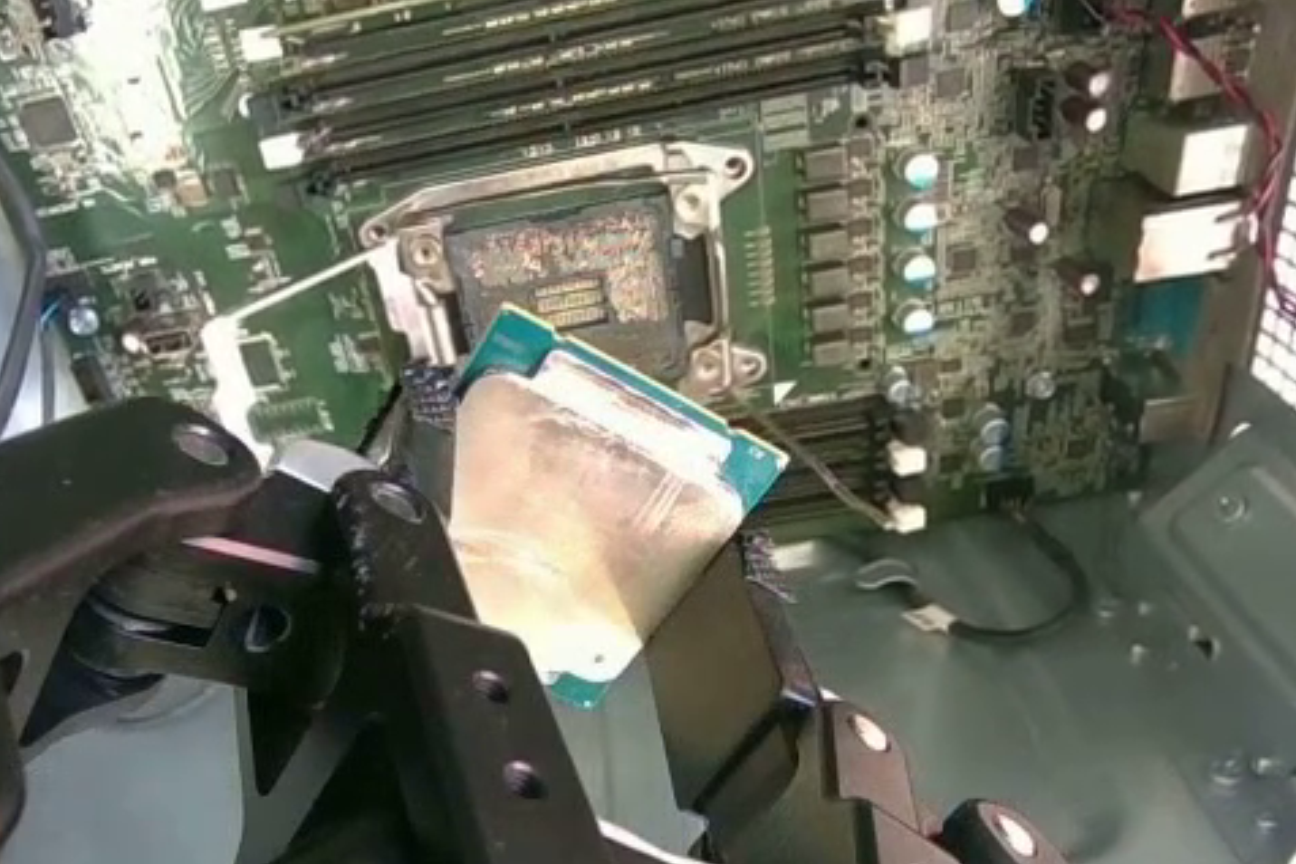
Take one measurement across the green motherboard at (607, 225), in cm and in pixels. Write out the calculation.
Actual size ~ 29.4 cm
Opposite edges: (44, 225), (1224, 225)
Size in the image = 1224 - 44 = 1180 px
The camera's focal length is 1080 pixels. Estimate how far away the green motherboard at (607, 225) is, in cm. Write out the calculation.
Distance = focal length * actual size / size in the image = 1080 * 29.4 / 1180 = 26.9 cm
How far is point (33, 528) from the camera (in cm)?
8.2
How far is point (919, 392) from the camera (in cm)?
30.7
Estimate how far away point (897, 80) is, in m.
0.243
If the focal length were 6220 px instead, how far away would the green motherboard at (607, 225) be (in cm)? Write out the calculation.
Distance = focal length * actual size / size in the image = 6220 * 29.4 / 1180 = 155.0 cm
